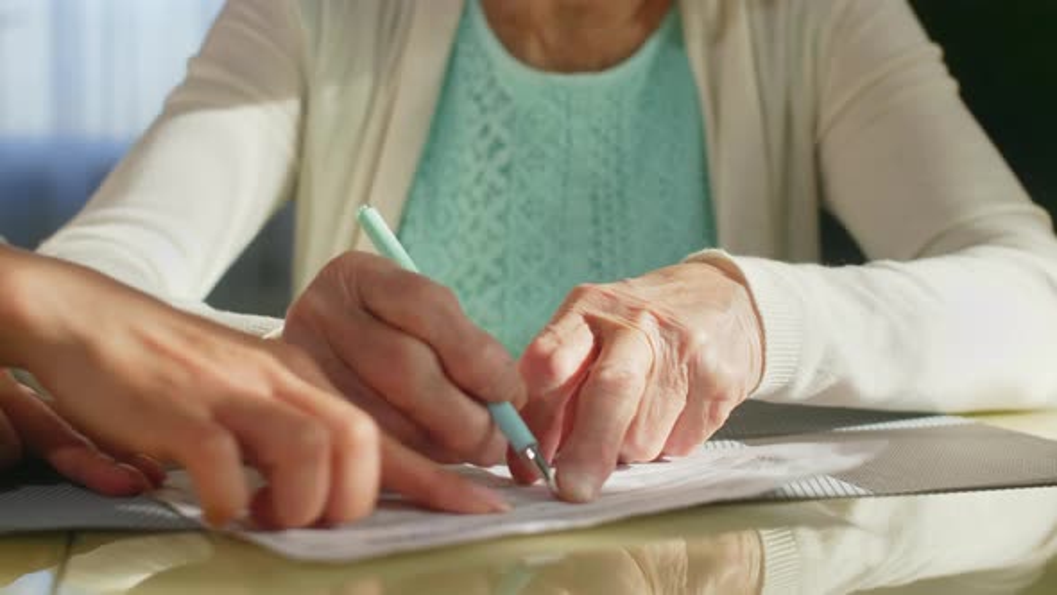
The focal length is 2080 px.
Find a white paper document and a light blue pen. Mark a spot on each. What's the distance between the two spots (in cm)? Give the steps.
White paper document: pixel (549, 511), depth ~ 79.2 cm
Light blue pen: pixel (497, 409), depth ~ 84.6 cm
Gap across the image ~ 4.1 cm
Depth gap = 84.6 - 79.2 = 5.4 cm
Straight-line distance = sqrt(gap across the image**2 + depth gap**2) = sqrt(4.1**2 + 5.4**2) = 6.8 cm
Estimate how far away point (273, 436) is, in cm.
75.3
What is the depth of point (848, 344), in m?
1.048
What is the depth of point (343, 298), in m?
0.904
